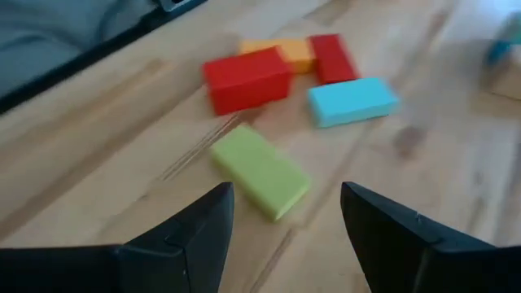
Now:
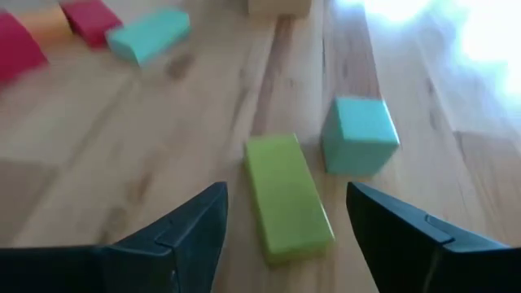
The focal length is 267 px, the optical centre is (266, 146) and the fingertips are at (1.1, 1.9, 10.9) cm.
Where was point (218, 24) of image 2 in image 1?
[450, 95]
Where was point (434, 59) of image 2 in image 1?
out of view
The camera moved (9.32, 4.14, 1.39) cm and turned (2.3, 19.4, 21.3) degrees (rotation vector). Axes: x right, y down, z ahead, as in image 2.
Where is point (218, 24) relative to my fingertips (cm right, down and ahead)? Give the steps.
In image 1: (450, 95)
Lens distortion: small
Corrected for the turn = (450, 95) rotated by (-2.3, -19.4, -21.3) degrees = (316, 73)
Shift in x = 316 - 218 = 98 px
Pixels from centre = 316 - 266 = 50 px
Depth = (focal length × move right - pixels from centre × move ahead) / shift = (267 × 9.32 - 50 × 1.39) / 98 = (2488.44 - 69.5) / 98 = 2418.94 / 98 = 24.7 cm
Right of the camera ≈ -4.5 cm
Down from the camera ≈ -11.5 cm
Offset = (right, down, depth) - fingertips = (-4.5, -11.5, 24.7) - (1.1, 1.9, 10.9) = (-5.6, -13.4, 13.8) cm
Between the fingers? no
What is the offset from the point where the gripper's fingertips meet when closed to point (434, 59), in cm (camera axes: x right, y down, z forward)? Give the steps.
In image 1: out of view, so can't triangulate
Depth ≈ 22.8 cm
Right of the camera ≈ 14.5 cm
Down from the camera ≈ -7.5 cm
Offset = (right, down, depth) - fingertips = (14.5, -7.5, 22.8) - (1.1, 1.9, 10.9) = (13.4, -9.4, 11.9) cm
Between the fingers? no
